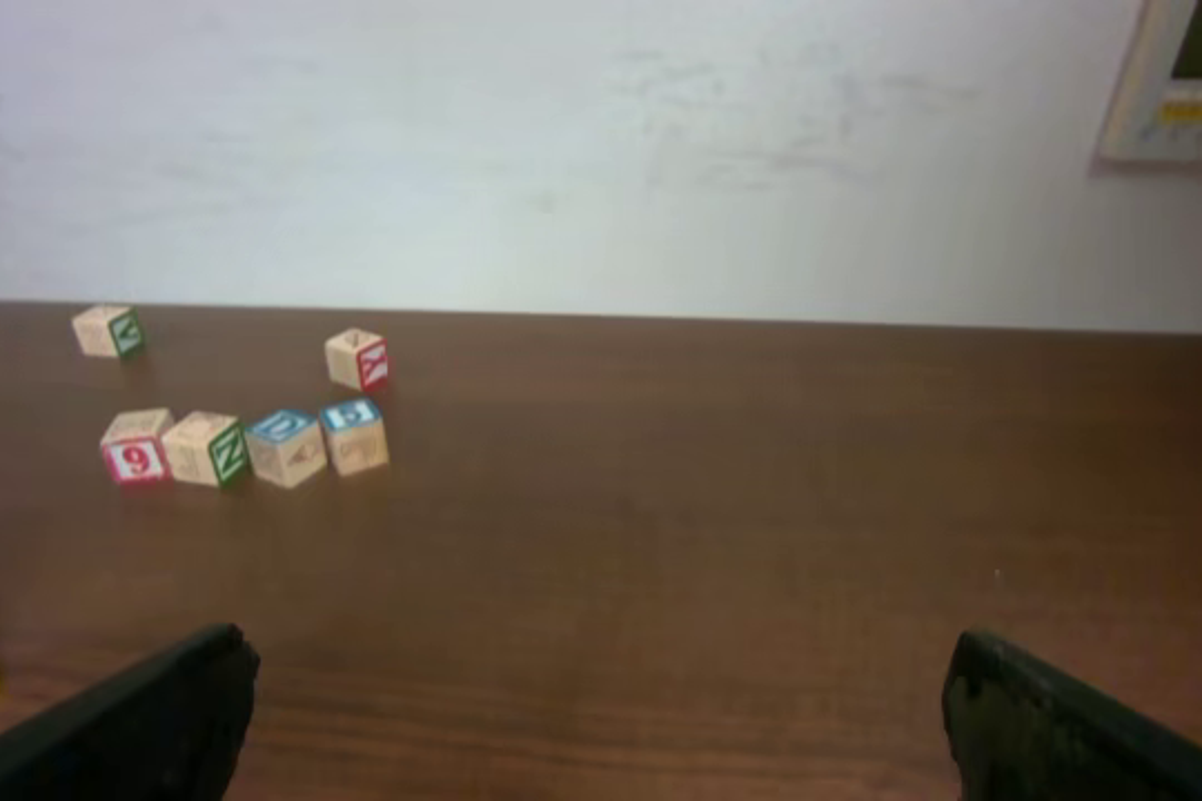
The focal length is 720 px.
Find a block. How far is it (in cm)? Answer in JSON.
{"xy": [281, 437], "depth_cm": 40.0}
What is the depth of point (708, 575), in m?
0.35
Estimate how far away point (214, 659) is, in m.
0.09
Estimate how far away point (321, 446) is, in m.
0.42
